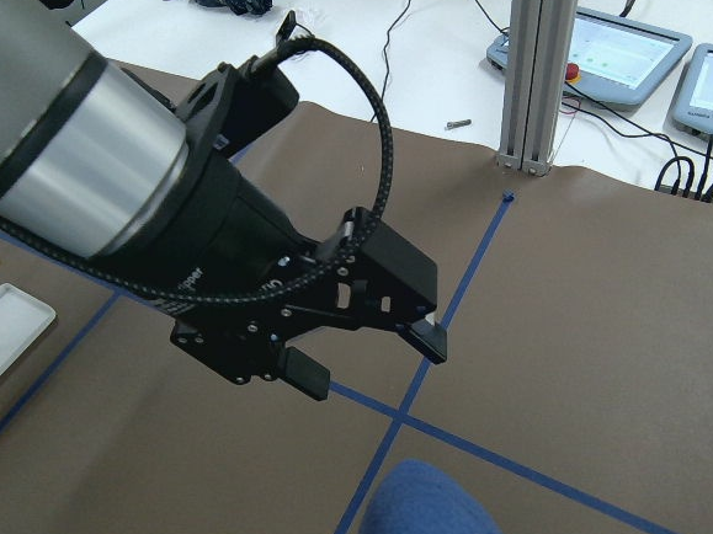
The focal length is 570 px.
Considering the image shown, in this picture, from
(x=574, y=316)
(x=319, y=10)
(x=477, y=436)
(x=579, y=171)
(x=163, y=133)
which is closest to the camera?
(x=163, y=133)

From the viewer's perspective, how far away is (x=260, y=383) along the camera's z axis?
24.68 inches

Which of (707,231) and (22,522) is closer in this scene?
(22,522)

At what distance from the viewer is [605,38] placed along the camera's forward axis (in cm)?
103.8

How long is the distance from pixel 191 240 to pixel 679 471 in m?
0.49

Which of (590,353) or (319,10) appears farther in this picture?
(319,10)

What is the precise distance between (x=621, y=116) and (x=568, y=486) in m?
0.67

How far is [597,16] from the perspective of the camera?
42.49 inches

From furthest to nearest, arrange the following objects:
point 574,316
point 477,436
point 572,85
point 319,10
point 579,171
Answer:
point 319,10 > point 572,85 > point 579,171 > point 574,316 > point 477,436

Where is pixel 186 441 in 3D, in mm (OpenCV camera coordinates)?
(-178, 183, 598)

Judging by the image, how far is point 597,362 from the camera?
23.02 inches

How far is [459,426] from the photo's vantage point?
0.56m

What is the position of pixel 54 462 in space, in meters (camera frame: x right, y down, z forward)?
(-0.320, 0.208, 0.606)

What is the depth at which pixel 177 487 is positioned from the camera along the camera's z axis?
569 millimetres

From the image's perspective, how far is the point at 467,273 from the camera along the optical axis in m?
0.68

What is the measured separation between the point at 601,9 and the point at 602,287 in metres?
0.76

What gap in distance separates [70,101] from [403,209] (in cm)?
55.8

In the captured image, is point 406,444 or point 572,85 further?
point 572,85

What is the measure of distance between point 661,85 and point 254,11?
2.878 ft

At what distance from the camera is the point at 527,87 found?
2.163 feet

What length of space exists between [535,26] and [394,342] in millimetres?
371

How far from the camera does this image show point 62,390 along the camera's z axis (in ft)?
2.16

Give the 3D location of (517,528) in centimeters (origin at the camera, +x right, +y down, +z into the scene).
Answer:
(14.3, 23.3, 50.1)
